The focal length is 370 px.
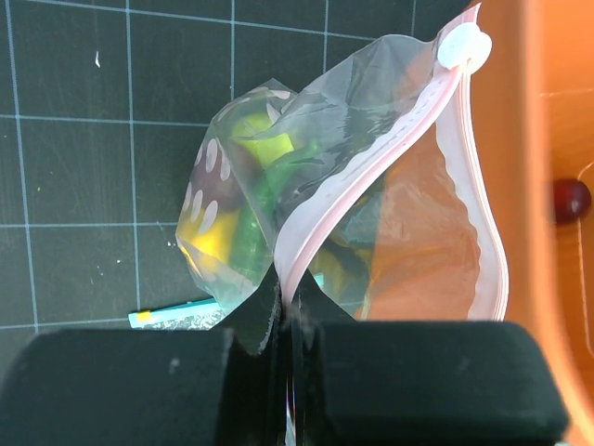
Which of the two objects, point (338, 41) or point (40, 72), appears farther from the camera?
point (338, 41)

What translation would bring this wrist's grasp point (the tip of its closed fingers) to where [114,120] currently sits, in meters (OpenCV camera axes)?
(-0.185, -0.126, 0.223)

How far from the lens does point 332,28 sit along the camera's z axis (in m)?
0.409

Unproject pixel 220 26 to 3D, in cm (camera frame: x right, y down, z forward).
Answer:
(-8.2, -20.9, 38.1)

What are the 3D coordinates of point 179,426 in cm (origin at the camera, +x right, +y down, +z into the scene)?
(-0.9, 1.6, 2.9)

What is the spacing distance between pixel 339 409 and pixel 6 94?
447 mm

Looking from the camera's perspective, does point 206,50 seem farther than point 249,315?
Yes

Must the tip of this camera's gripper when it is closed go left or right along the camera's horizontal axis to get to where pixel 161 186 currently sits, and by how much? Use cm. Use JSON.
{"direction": "left", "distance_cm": 14.4}

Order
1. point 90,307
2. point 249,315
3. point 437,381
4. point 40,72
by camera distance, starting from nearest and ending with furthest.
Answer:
point 437,381 → point 249,315 → point 40,72 → point 90,307

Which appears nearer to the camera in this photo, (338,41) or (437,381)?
(437,381)

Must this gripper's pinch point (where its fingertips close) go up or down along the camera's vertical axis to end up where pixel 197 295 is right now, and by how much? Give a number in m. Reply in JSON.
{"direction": "down", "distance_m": 0.063}

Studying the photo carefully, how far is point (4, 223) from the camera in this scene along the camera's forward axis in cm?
36.3

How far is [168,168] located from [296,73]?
0.176 metres

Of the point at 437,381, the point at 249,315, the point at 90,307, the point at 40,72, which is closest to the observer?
the point at 437,381

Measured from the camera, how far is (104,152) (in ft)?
1.229

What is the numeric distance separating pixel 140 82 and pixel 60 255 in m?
0.200

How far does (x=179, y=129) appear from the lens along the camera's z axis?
0.388 m

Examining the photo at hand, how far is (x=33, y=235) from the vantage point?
14.61 inches

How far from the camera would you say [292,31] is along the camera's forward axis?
39.9cm

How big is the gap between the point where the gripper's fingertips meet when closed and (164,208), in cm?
28.9

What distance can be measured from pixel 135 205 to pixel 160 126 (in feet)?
0.290

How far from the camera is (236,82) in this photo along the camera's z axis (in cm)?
39.4

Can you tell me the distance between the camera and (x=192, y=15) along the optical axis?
1.224 feet

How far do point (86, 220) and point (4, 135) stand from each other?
109mm

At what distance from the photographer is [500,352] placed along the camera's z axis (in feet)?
0.108

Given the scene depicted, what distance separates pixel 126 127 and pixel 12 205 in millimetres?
137

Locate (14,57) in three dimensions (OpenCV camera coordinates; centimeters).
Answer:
(-26.9, -15.9, 34.3)
